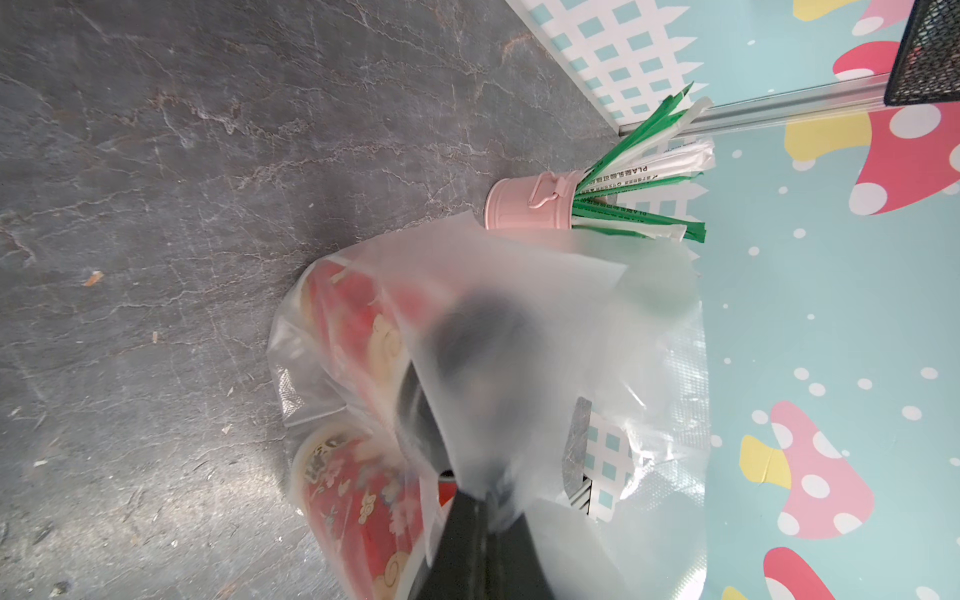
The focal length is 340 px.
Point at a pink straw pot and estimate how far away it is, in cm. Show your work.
Pixel: (528, 203)
Edge pixels: (534, 176), (534, 228)
Span in the image = 228 - 176 = 52 px
Real span ~ 5.6 cm
Depth = focal length * real span / span in the image = 340 * 5.6 / 52 = 36.6 cm
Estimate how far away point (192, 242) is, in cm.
20.5
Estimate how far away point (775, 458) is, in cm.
55.7
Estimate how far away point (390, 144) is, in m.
0.298
